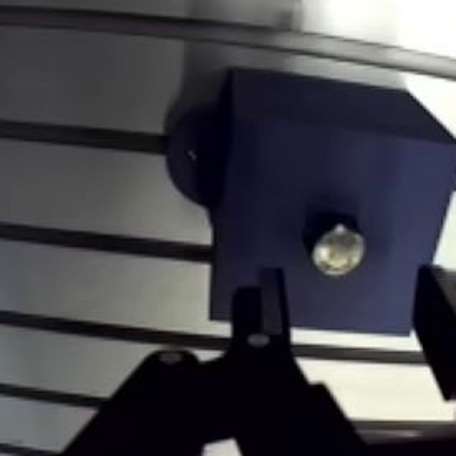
[request] Looking at this photo, what's the depth of the shiny metal bolt seen at (339, 247)?
[reply] Approximately 200 millimeters
[request] If you measured straight from the dark blue block seen at (342, 151) to the shiny metal bolt seen at (339, 247) with a ruler, what would you get?
[reply] Approximately 30 millimeters
[request] How wide is the shiny metal bolt seen at (339, 247) where the fingers would close on it?
[reply] Approximately 17 millimeters
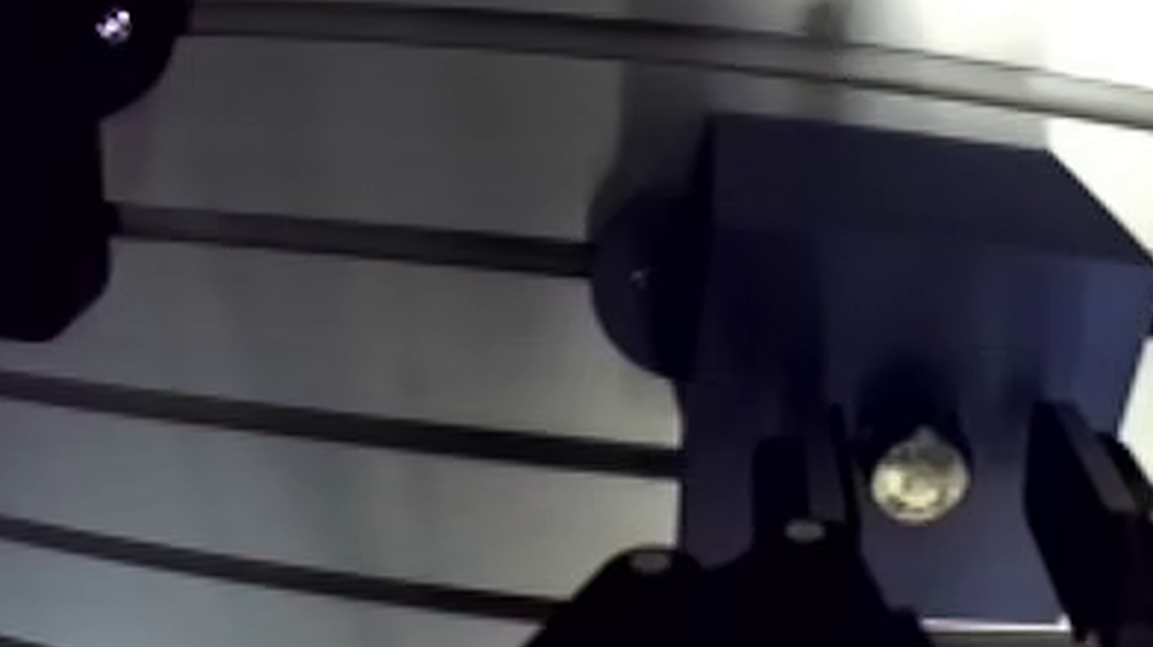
[request] Looking at this photo, what's the depth of the shiny metal bolt seen at (922, 477)?
[reply] Approximately 180 millimeters
[request] If you measured straight from the dark blue block seen at (930, 280) to the shiny metal bolt seen at (922, 477) with a ruler, what would you get?
[reply] Approximately 32 millimeters
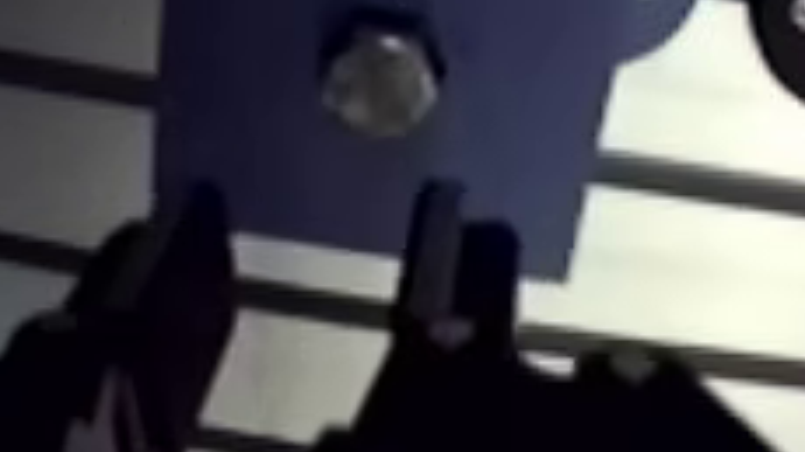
[request] Looking at this photo, what's the depth of the small metallic bolt seen at (383, 85)?
[reply] Approximately 207 millimeters
